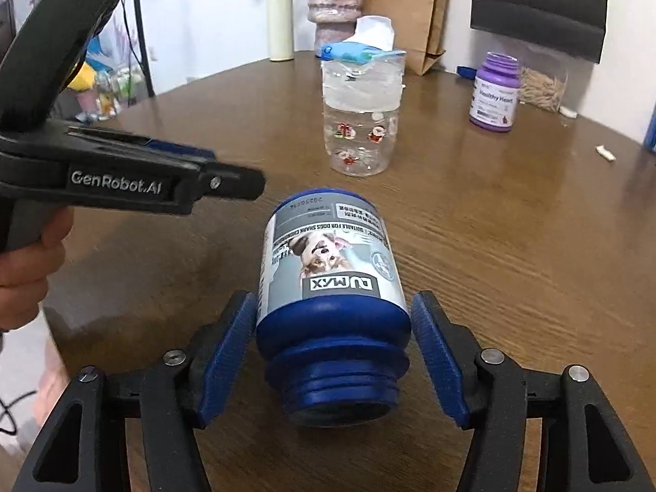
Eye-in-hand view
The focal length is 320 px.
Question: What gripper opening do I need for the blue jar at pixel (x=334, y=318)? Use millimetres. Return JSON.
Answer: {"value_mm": 53}

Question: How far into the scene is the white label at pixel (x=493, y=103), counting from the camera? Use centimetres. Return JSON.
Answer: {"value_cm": 34.6}

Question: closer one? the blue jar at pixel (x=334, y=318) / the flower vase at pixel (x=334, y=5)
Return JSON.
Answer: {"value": "blue jar"}

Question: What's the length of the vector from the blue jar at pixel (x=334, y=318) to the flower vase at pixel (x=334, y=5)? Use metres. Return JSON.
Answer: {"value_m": 0.719}

